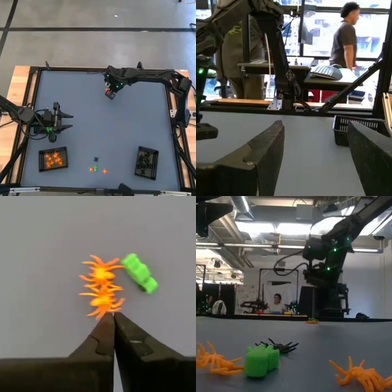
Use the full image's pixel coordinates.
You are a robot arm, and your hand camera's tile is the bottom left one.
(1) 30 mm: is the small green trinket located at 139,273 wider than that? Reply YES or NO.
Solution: NO.
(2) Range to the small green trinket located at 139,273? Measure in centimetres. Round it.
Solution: 14 cm.
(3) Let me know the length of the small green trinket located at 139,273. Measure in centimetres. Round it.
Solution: 4 cm, roughly.
